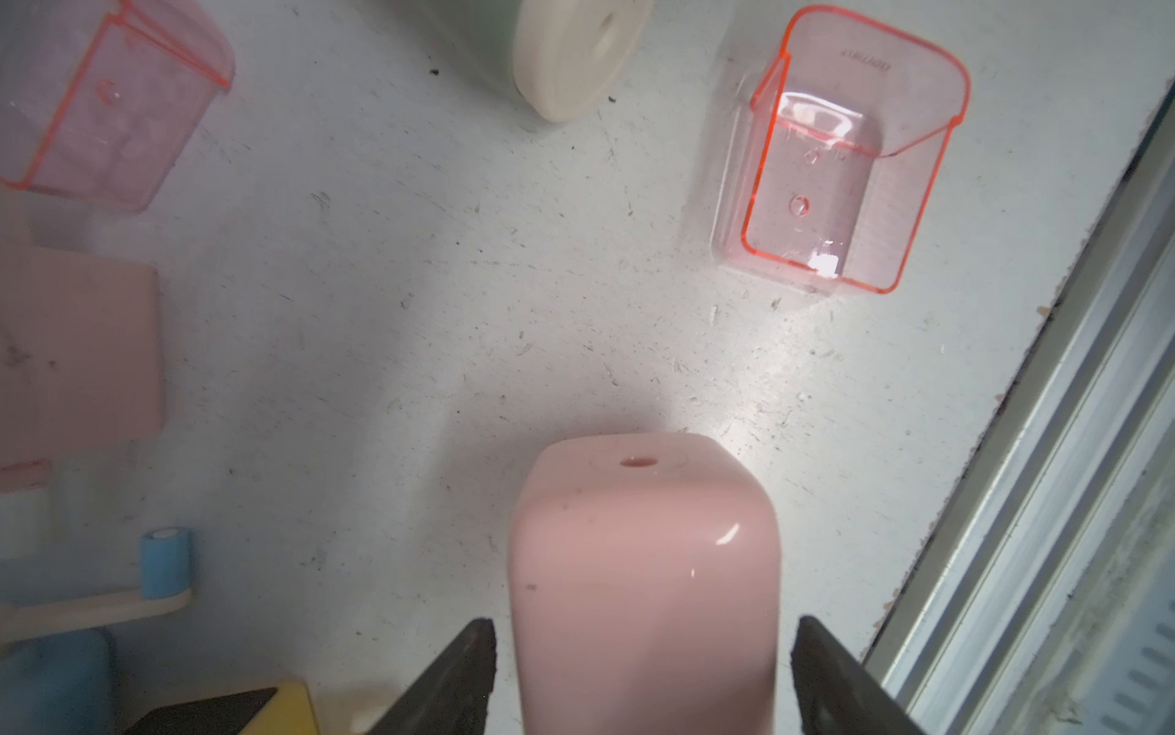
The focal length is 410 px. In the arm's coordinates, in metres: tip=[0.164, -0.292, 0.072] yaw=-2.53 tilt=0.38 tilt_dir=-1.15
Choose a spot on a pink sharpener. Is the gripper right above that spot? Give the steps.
Pink sharpener: at (643, 560)
Where the gripper would land: (624, 628)
Offset right in the picture: about 0.002 m
Offset up in the picture: about 0.023 m
Picture right, in the arm's axes = (cos(yaw), sin(yaw)) = (cos(-2.53), sin(-2.53)) = (-0.819, -0.574)
Picture up, in the arm's axes = (-sin(yaw), cos(yaw)) = (0.574, -0.819)
Move = offset right * picture right + offset up * picture up = 0.002 * (-0.819, -0.574) + 0.023 * (0.574, -0.819) = (0.012, -0.020) m
Target = tip + move = (0.164, -0.292) + (0.012, -0.020) = (0.176, -0.312) m
Length of the move = sqrt(0.012^2 + (-0.020)^2) = 0.023 m
Lined up (within 0.02 m)? 0.023 >= 0.02, so no
